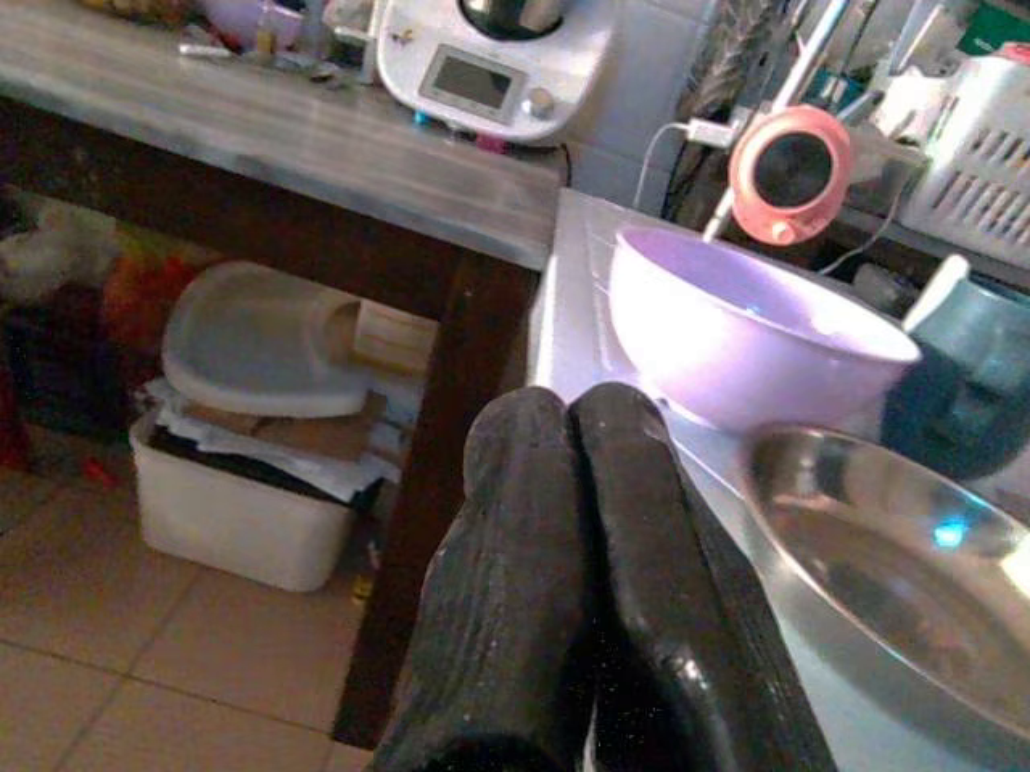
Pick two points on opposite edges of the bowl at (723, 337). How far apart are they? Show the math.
Actual size ≈ 12.7 cm
Endpoints: (609, 289), (882, 404)
Size in pixels = √((882 - 609)² + (404 - 289)²) = 296 px
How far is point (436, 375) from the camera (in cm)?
56.1
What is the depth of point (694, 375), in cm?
27.0
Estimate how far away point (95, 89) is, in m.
0.487
